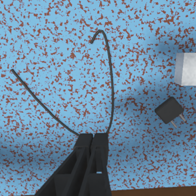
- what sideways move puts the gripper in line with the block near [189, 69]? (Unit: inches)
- right 4.8 in
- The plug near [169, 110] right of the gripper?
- yes
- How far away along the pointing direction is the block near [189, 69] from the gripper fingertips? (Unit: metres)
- roughly 0.119 m
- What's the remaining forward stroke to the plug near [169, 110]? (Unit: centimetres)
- roughly 13.9 cm
